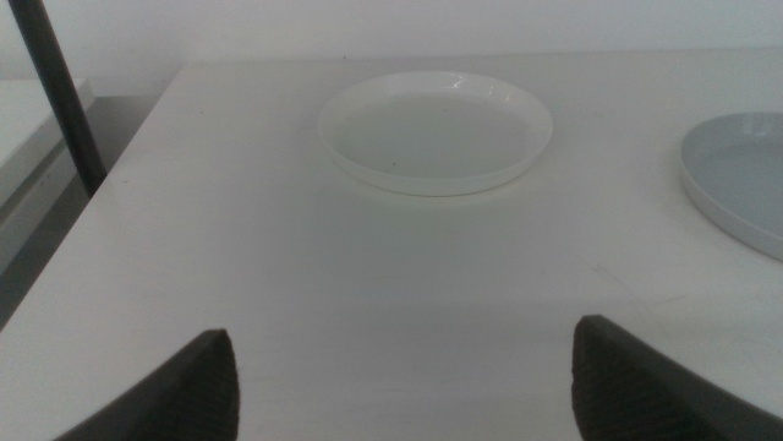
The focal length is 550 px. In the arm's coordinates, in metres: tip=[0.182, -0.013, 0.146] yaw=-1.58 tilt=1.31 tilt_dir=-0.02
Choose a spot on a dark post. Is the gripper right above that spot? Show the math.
Dark post: pixel (55, 99)
Where the gripper would land: below the image
Offset right in the image ≈ -0.229 m
Offset up in the image ≈ 0.281 m
Image right, in the arm's axes = (cos(yaw), sin(yaw)) = (cos(-1.58), sin(-1.58)) = (-0.009, -1.000)
Image up, in the arm's axes = (-sin(yaw), cos(yaw)) = (1.000, -0.009)
Move = offset right × image right + offset up × image up = -0.229 × (-0.009, -1.000) + 0.281 × (1.000, -0.009) = (0.283, 0.226) m
Target = tip + move = (0.182, -0.013) + (0.283, 0.226) = (0.465, 0.213) m
Length of the move = √(0.283² + 0.226²) = 0.362 m
Lined up (within 0.02 m)? 0.362 ≥ 0.02, so no
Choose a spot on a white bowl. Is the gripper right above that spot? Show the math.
White bowl: pixel (436, 129)
Where the gripper would land: below the image
Offset right in the image ≈ 0.040 m
Offset up in the image ≈ 0.344 m
Image right, in the arm's axes = (cos(yaw), sin(yaw)) = (cos(-1.58), sin(-1.58)) = (-0.009, -1.000)
Image up, in the arm's axes = (-sin(yaw), cos(yaw)) = (1.000, -0.009)
Move = offset right × image right + offset up × image up = 0.040 × (-0.009, -1.000) + 0.344 × (1.000, -0.009) = (0.344, -0.043) m
Target = tip + move = (0.182, -0.013) + (0.344, -0.043) = (0.526, -0.056) m
Length of the move = √(0.344² + (-0.043)²) = 0.347 m
Lined up (within 0.02 m)? 0.347 ≥ 0.02, so no
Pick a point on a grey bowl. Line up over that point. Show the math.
Grey bowl: pixel (740, 178)
Where the gripper would land: below the image
Offset right in the image ≈ 0.251 m
Offset up in the image ≈ 0.258 m
Image right, in the arm's axes = (cos(yaw), sin(yaw)) = (cos(-1.58), sin(-1.58)) = (-0.009, -1.000)
Image up, in the arm's axes = (-sin(yaw), cos(yaw)) = (1.000, -0.009)
Move = offset right × image right + offset up × image up = 0.251 × (-0.009, -1.000) + 0.258 × (1.000, -0.009) = (0.256, -0.253) m
Target = tip + move = (0.182, -0.013) + (0.256, -0.253) = (0.438, -0.266) m
Length of the move = √(0.256² + (-0.253)²) = 0.360 m
Lined up before the move (within 0.02 m)? 0.360 ≥ 0.02, so no
